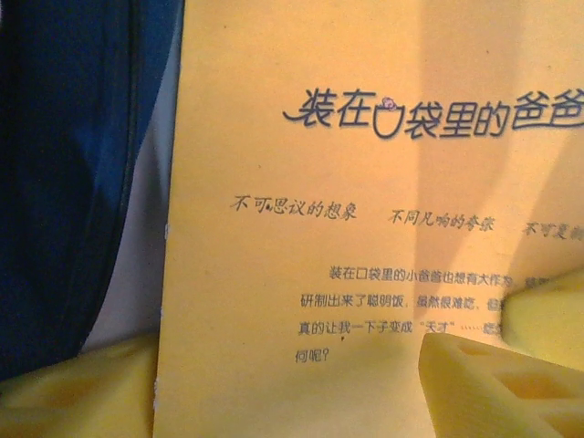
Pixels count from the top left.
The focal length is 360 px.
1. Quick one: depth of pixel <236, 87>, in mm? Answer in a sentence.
Pixel <236, 87> lies at roughly 86 millimeters from the camera.
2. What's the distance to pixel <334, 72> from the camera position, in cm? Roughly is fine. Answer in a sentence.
Along the camera's viewing axis, pixel <334, 72> is 9 centimeters out.
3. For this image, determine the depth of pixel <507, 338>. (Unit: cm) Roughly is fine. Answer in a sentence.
Pixel <507, 338> sits 10 centimeters from the camera.
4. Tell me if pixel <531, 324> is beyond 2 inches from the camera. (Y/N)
Y.
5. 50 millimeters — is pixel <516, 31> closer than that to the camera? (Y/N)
N.
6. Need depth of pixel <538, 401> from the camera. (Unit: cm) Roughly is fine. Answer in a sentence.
Pixel <538, 401> lies at roughly 6 centimeters from the camera.
